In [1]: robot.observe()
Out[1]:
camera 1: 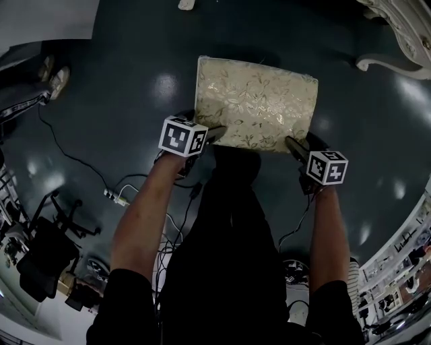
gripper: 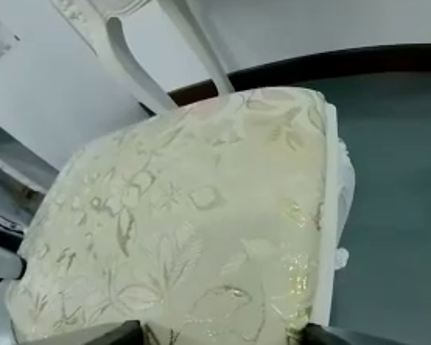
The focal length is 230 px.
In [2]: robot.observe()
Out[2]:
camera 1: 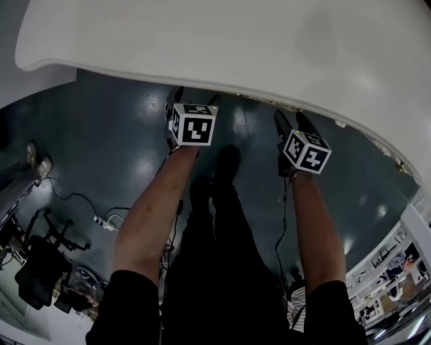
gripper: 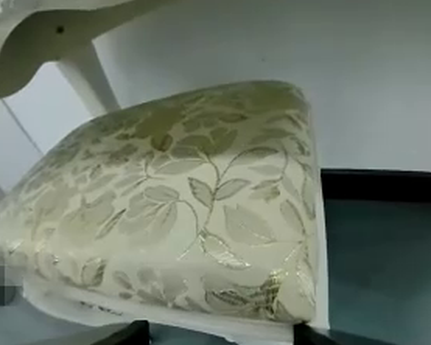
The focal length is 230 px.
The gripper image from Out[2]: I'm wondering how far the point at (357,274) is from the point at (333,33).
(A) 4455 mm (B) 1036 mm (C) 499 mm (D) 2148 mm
(C) 499 mm

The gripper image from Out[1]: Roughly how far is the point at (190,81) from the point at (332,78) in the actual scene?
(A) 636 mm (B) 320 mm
(A) 636 mm

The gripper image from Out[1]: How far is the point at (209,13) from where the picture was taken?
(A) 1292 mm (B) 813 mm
(B) 813 mm

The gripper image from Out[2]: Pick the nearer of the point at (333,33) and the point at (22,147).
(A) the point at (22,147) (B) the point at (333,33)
(B) the point at (333,33)

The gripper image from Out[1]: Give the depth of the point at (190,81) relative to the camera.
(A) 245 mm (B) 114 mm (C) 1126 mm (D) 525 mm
(C) 1126 mm

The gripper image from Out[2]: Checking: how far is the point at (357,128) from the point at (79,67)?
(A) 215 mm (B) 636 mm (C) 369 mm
(B) 636 mm

